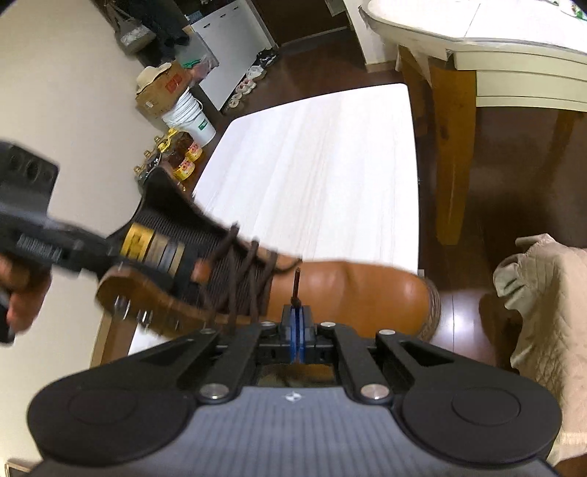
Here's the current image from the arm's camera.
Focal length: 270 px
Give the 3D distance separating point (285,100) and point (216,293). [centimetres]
209.6 cm
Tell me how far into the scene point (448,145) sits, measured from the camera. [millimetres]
551 mm
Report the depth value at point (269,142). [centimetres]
51.4 cm
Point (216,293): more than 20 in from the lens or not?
no
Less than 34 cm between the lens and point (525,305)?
no
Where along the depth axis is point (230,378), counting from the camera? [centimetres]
6.2 cm
